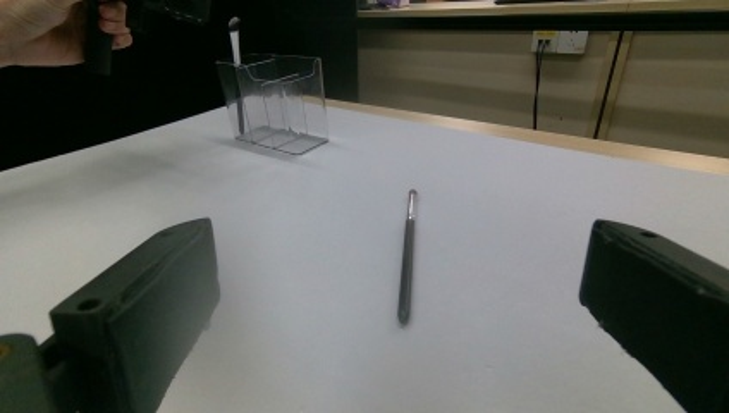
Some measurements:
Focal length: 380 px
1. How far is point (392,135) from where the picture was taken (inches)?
I'd say 18.8 inches.
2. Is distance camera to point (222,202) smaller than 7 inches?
No
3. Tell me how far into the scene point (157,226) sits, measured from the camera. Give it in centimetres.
32.6 centimetres or so.
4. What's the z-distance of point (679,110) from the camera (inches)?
Its depth is about 47.9 inches.
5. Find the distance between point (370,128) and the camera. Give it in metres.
The depth is 0.508 metres.
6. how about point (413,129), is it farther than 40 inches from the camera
No
